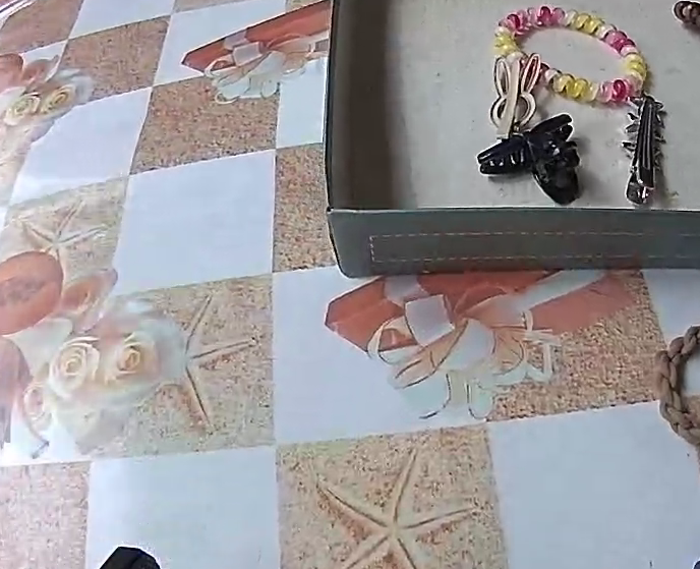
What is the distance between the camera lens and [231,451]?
191 mm

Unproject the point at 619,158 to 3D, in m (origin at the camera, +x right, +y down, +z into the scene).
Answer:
(0.106, -0.054, 0.233)

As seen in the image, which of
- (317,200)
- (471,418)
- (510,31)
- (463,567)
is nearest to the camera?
(463,567)

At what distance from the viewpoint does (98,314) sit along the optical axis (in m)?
0.226

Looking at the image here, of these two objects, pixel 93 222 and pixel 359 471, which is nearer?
pixel 359 471

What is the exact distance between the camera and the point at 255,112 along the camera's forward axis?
0.274 meters

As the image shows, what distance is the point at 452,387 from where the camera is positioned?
0.636ft

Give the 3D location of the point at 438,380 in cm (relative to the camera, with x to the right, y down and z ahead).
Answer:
(2.8, 3.0, 19.6)

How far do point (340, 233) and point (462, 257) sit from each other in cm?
4.2

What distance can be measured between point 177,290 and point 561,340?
137mm

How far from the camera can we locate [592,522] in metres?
0.165

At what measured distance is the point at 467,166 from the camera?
0.238 metres

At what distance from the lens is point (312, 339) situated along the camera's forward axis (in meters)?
0.209

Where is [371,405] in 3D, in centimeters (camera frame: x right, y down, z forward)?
(0.7, 3.8, 19.4)

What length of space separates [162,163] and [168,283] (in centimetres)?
6.5

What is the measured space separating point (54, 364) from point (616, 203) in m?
0.220

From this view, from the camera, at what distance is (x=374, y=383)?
0.650 feet

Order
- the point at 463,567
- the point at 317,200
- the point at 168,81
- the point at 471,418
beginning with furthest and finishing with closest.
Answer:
1. the point at 168,81
2. the point at 317,200
3. the point at 471,418
4. the point at 463,567

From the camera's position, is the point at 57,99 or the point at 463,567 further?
the point at 57,99

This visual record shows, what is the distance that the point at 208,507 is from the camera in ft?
0.598

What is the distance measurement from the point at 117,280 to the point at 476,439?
147mm

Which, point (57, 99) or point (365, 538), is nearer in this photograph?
point (365, 538)

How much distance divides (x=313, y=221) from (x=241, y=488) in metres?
0.102
